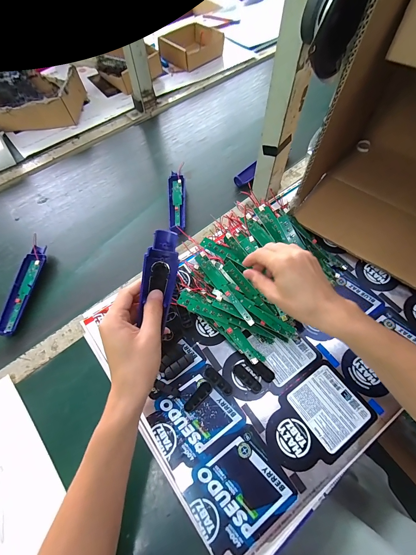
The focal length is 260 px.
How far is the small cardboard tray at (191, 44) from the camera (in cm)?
84.1
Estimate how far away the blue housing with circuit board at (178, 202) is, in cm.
55.6
